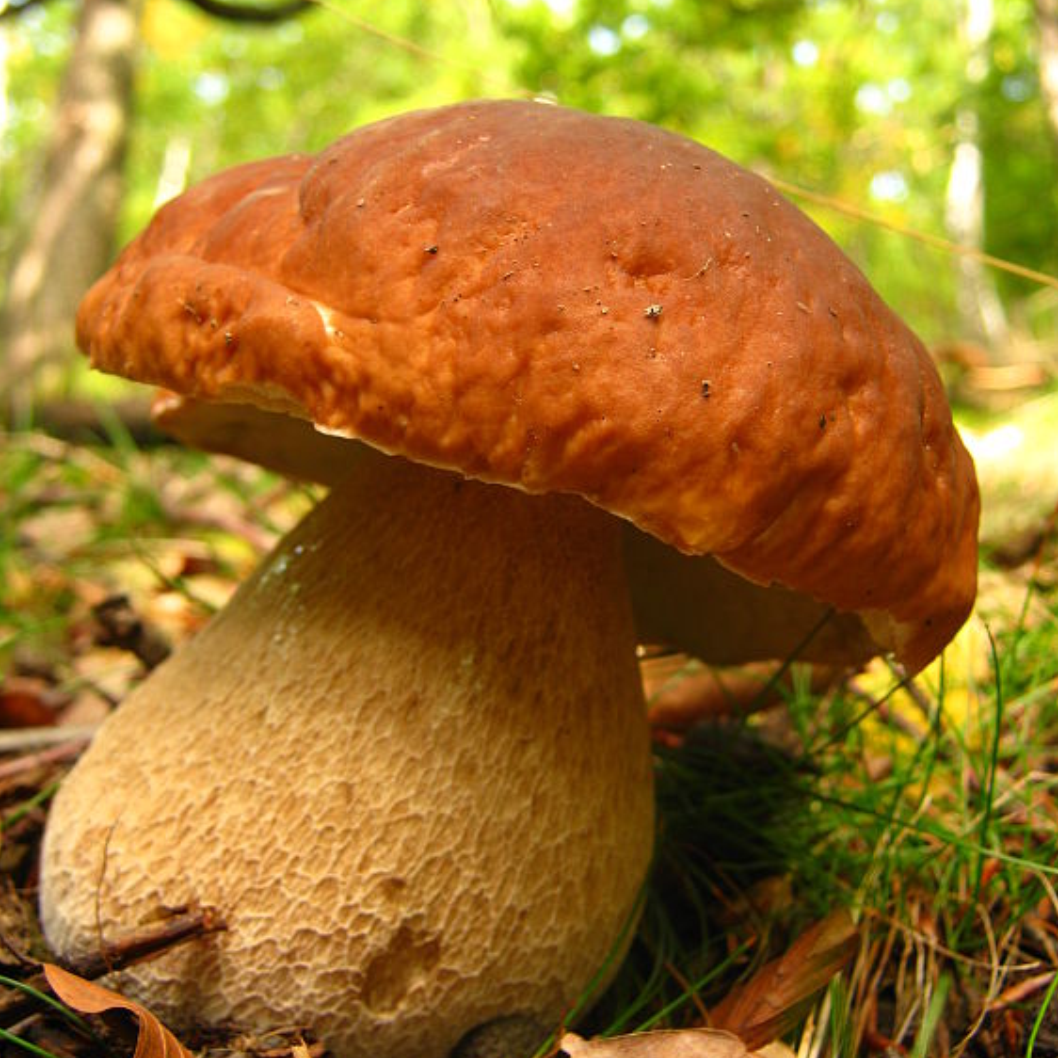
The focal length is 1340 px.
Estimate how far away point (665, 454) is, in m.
0.173
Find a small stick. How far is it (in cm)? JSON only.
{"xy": [149, 942], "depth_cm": 20.3}
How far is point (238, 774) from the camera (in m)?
0.210
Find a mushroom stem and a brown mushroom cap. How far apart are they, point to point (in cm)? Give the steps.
Mushroom stem: pixel (381, 776), depth: about 20.8 cm
Brown mushroom cap: pixel (577, 343), depth: about 17.4 cm
Offset in the image plane: about 7.1 cm
Depth offset = 20.8 - 17.4 = 3.4 cm
Distance = sqrt(offset in the image plane^2 + depth offset^2) = sqrt(7.1^2 + 3.4^2) = 7.9 cm
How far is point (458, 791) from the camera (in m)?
0.210
